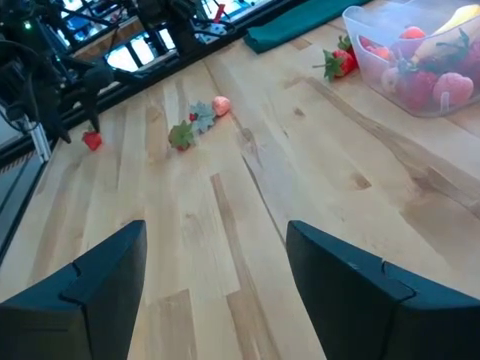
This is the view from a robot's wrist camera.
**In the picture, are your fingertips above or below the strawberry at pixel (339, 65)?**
below

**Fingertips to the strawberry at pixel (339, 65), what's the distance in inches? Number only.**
14.4

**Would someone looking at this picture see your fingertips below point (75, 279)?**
no

